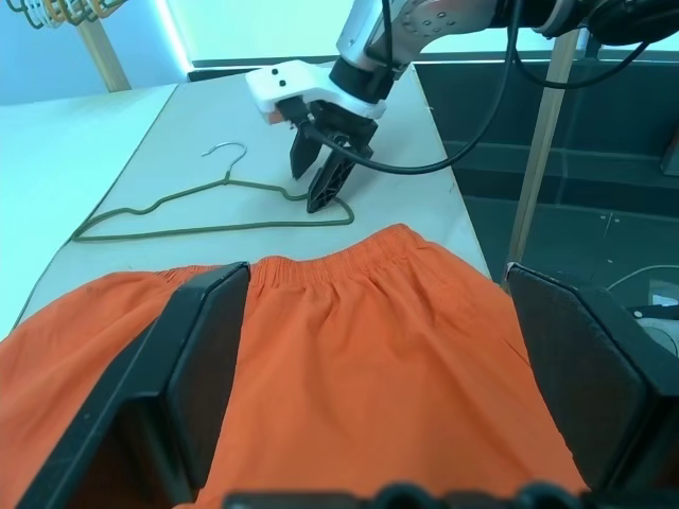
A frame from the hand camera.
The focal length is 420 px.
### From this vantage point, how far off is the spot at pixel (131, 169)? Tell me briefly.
Estimated at 53.5 cm.

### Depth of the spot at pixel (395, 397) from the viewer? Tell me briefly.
Maybe 24.7 cm.

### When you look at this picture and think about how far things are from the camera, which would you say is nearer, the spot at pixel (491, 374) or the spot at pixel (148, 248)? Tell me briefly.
That's the spot at pixel (491, 374).

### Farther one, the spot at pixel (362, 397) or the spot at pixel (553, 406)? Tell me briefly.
The spot at pixel (362, 397) lies farther out.

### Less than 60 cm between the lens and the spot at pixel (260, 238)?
Yes

